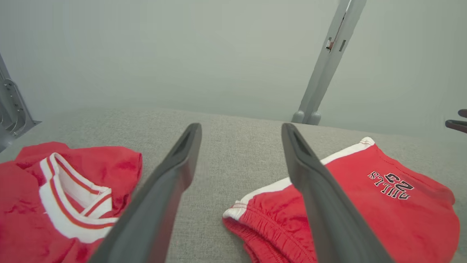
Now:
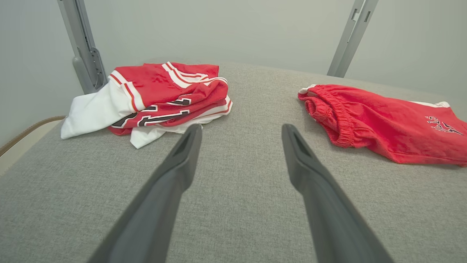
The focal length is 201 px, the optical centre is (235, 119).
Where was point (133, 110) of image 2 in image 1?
out of view
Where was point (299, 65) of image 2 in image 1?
[268, 98]
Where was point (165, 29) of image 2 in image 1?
[100, 57]
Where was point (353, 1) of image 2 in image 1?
[327, 29]
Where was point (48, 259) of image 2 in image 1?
out of view
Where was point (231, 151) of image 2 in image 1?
out of view
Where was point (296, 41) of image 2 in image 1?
[263, 72]
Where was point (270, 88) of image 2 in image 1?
[225, 179]
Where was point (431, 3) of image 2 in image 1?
[410, 32]
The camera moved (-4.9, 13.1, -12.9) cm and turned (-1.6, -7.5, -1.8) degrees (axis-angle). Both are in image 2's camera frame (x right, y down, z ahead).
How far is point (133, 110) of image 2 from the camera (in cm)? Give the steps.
In image 1: out of view, so can't triangulate
Depth by eye ~ 25.2 cm
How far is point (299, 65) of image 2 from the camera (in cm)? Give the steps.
In image 1: (268, 98)
Lens distortion: small
Without the rotation = (268, 98) rotated by (1.6, 7.5, 1.8) degrees = (297, 93)
Shift in y = 93 - 65 = 28 px
Pixels from centre = 93 - 119 = -26 px
Depth = (focal length * move down - pixels from centre * move ahead) / shift = (201 * 13.1 - (-26) * (-12.9)) / 28 = (2633.1 - 335.4) / 28 = 2297.7 / 28 = 82.1 cm
